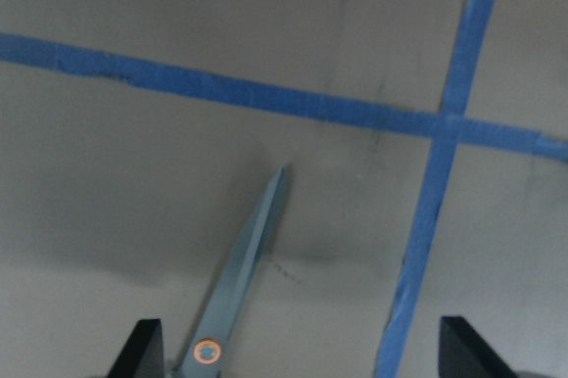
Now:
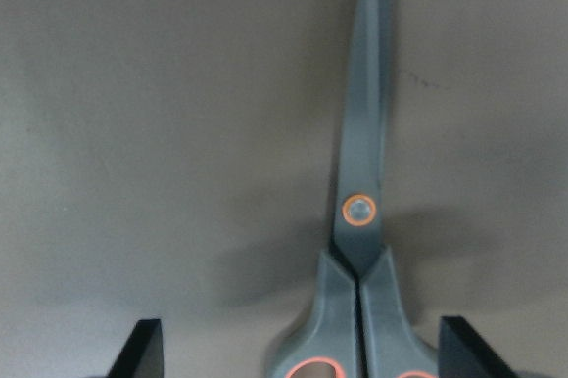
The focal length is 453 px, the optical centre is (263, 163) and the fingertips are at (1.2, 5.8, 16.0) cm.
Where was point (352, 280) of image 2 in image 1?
out of view
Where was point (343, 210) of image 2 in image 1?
[195, 348]
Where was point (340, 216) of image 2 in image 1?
[191, 352]
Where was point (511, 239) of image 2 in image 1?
out of view
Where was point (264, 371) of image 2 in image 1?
out of view
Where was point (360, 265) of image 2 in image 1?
out of view
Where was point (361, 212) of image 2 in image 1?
[208, 355]
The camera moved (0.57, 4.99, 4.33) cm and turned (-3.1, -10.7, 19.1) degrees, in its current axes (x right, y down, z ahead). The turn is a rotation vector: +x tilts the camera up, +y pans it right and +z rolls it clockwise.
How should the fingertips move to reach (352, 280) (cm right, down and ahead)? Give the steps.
Match in image 1: out of view, so can't triangulate
Depth by eye ≈ 15.0 cm
Right of the camera = (x − centre x) × depth ÷ focal length = (352 − 263) × 15.0 ÷ 453 = 2.9 cm
Down from the camera = (y − centre y) × depth ÷ focal length = (280 − 163) × 15.0 ÷ 453 = 3.9 cm
Offset = (right, down, depth) − fingertips = (2.9, 3.9, 15.0) − (1.2, 5.8, 16.0) = (1.7, -1.9, -1.0) cm
Would the fingertips close on that exact spot? no
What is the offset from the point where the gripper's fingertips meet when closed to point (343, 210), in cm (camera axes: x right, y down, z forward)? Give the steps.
Match in image 1: (195, 348)
Lens distortion: small
Without the rotation = (195, 348) rotated by (3.1, 10.7, -19.1) degrees = (338, 319)
Disparity in y = 319 − 210 = 109 px
Pixels from centre = 319 − 163 = 156 px
Depth = (focal length × move down − pixels from centre × move ahead) ÷ disparity = (453 × 4.99 − 156 × 4.33) ÷ 109 = (2260.47 − 675.48) ÷ 109 = 1584.99 ÷ 109 = 14.5 cm
Right of the camera = (x − centre x) × depth ÷ focal length = (343 − 263) × 14.5 ÷ 453 = 2.6 cm
Down from the camera = (y − centre y) × depth ÷ focal length = (210 − 163) × 14.5 ÷ 453 = 1.5 cm
Offset = (right, down, depth) − fingertips = (2.6, 1.5, 14.5) − (1.2, 5.8, 16.0) = (1.4, -4.3, -1.5) cm
Would the fingertips close on that exact spot? no
